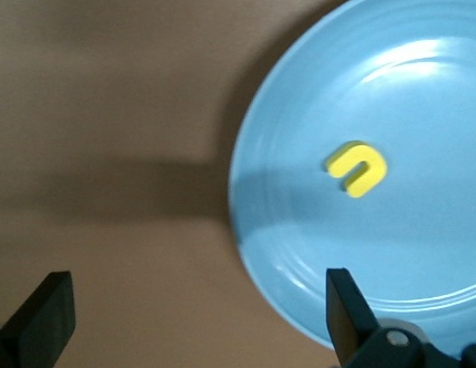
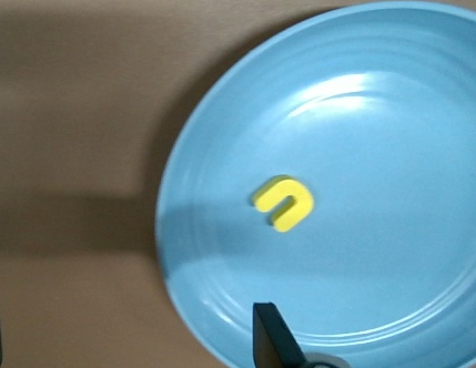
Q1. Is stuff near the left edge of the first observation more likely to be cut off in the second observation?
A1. Yes.

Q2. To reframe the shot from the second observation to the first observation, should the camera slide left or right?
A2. Left.

